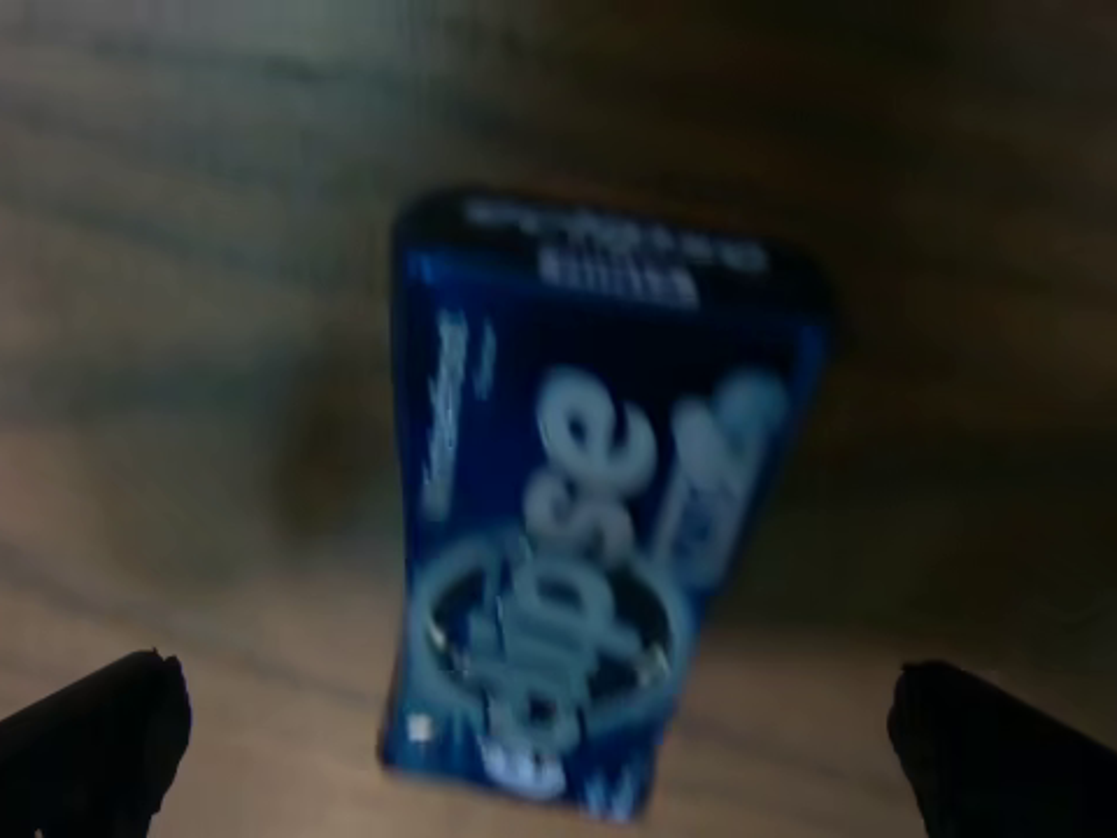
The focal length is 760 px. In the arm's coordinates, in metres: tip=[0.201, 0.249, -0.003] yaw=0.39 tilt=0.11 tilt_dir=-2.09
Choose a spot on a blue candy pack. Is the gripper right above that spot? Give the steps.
Blue candy pack: at (599, 580)
Spot straight below the gripper: (549, 660)
Error right in the picture ≈ 0.006 m
Error up in the picture ≈ 0.018 m
Picture right, in the arm's axes = (cos(yaw), sin(yaw)) = (cos(0.39), sin(0.39)) = (0.925, 0.380)
Picture up, in the arm's axes = (-sin(yaw), cos(yaw)) = (-0.380, 0.925)
Move = error right × picture right + error up × picture up = 0.006 × (0.925, 0.380) + 0.018 × (-0.380, 0.925) = (-0.001, 0.019) m
Goal = tip + move = (0.201, 0.249) + (-0.001, 0.019) = (0.200, 0.268) m
Distance to move = √((-0.001)² + 0.019²) = 0.019 m
Lined up (within 0.02 m)? 0.019 < 0.02, so yes
